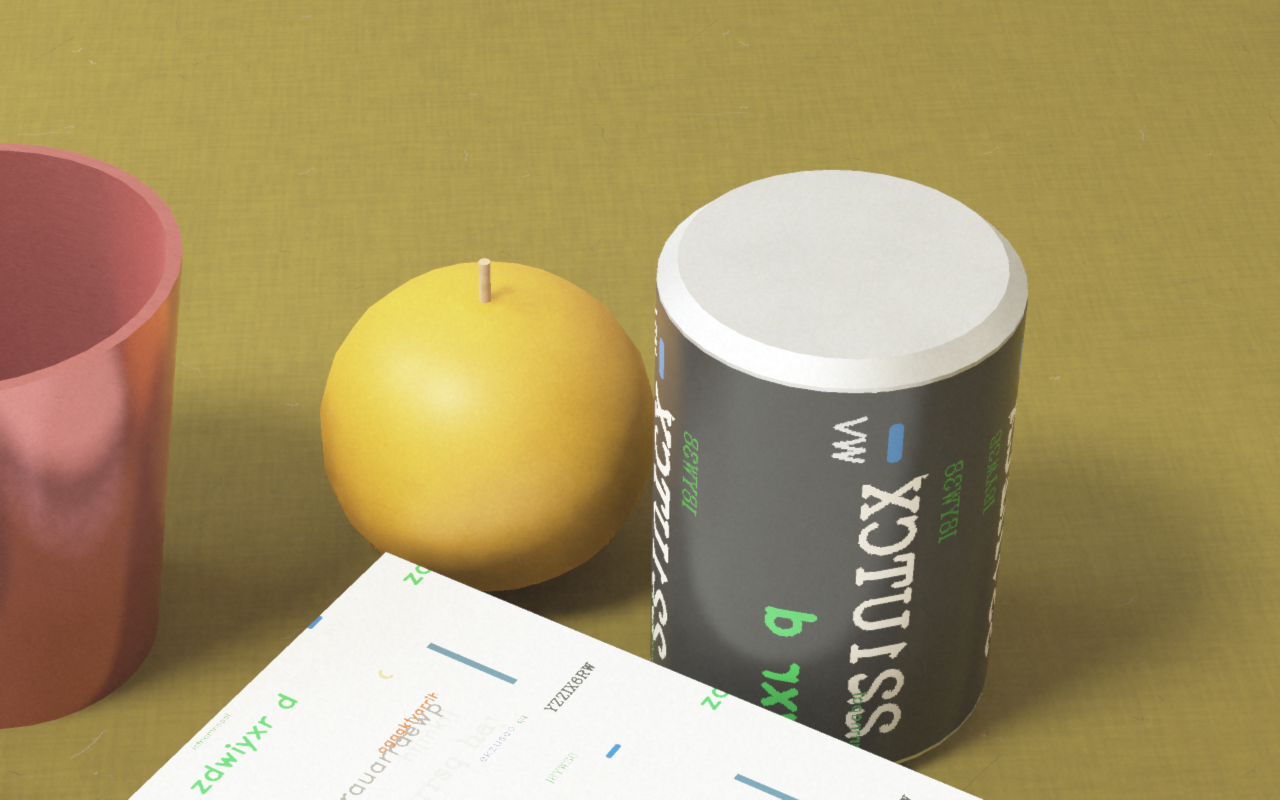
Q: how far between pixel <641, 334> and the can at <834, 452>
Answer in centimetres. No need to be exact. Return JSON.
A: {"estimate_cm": 19}
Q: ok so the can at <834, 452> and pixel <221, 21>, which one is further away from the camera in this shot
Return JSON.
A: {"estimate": "pixel <221, 21>"}
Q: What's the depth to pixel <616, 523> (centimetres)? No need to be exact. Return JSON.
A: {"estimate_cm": 66}
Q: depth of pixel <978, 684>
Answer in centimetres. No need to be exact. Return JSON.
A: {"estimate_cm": 64}
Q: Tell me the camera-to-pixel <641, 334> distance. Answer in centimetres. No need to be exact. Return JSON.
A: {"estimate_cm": 75}
